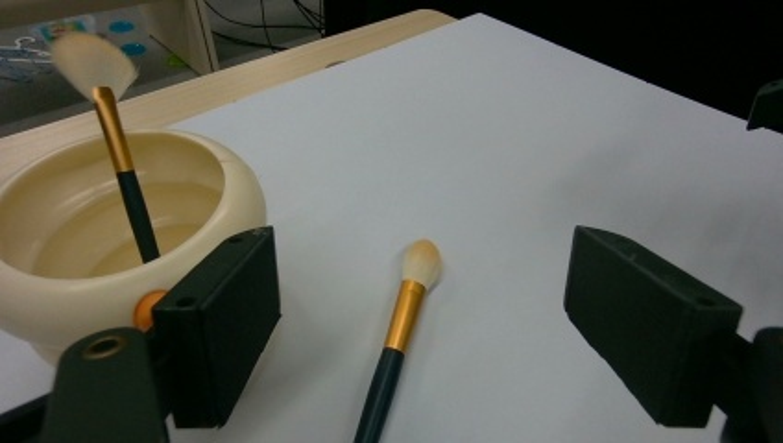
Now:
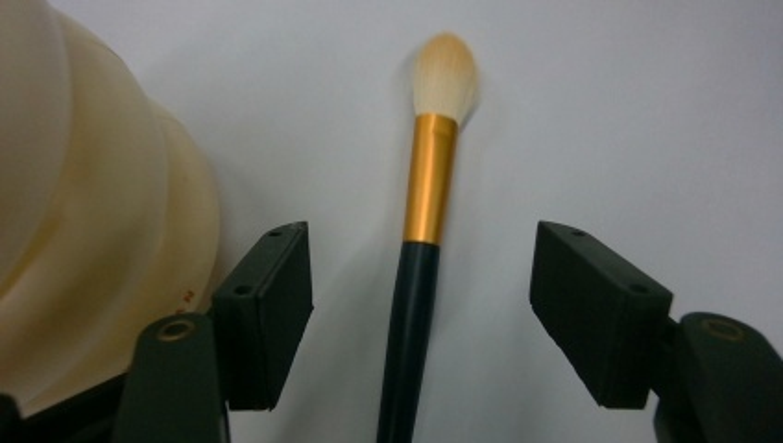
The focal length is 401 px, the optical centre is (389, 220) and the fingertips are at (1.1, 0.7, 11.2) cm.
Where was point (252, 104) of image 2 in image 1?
[306, 257]
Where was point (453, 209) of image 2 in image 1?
[416, 336]
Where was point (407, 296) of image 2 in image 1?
[381, 380]
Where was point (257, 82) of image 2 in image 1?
[313, 246]
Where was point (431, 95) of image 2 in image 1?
[412, 269]
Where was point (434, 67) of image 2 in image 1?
[416, 254]
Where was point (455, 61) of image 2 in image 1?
[428, 253]
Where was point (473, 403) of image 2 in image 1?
out of view
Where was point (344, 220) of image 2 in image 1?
[347, 333]
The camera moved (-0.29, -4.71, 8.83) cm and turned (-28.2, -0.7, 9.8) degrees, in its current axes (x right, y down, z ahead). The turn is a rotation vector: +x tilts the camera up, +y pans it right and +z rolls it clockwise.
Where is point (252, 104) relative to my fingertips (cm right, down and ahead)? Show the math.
Match in image 1: (306, 257)
Lens distortion: small
Without the rotation = (306, 257) rotated by (28.2, 0.7, -9.8) degrees = (296, 67)
Parallax in x = 296 − 252 = 44 px
Pixels from centre = 296 − 389 = -93 px
Depth = (focal length × move right − pixels from centre × move ahead) ÷ parallax = (401 × (-0.29) − (-93) × 8.83) ÷ 44 = (-116.29 − (-821.19)) ÷ 44 = 704.9 ÷ 44 = 16.0 cm
Right of the camera = (x − centre x) × depth ÷ focal length = (252 − 389) × 16.0 ÷ 401 = -5.5 cm
Down from the camera = (y − centre y) × depth ÷ focal length = (104 − 220) × 16.0 ÷ 401 = -4.6 cm
From the fingertips = (right, down, depth) − fingertips = (-5.5, -4.6, 16.0) − (1.1, 0.7, 11.2) = (-6.6, -5.3, 4.8) cm
Between the fingers? no
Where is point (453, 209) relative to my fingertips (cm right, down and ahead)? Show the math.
Match in image 1: (416, 336)
Lens distortion: small
Without the rotation = (416, 336) rotated by (28.2, 0.7, -9.8) degrees = (423, 129)
Parallax in y = 129 − 209 = -80 px
Pixels from centre = 129 − 220 = -91 px
Depth = (focal length × move down − pixels from centre × move ahead) ÷ parallax = (401 × (-4.71) − (-91) × 8.83) ÷ (-80) = (-1888.71 − (-803.53)) ÷ (-80) = -1085.18 ÷ (-80) = 13.6 cm
Right of the camera = (x − centre x) × depth ÷ focal length = (453 − 389) × 13.6 ÷ 401 = 2.2 cm
Down from the camera = (y − centre y) × depth ÷ focal length = (209 − 220) × 13.6 ÷ 401 = -0.4 cm
From the fingertips = (right, down, depth) − fingertips = (2.2, -0.4, 13.6) − (1.1, 0.7, 11.2) = (1.1, -1.1, 2.4) cm
Between the fingers? no
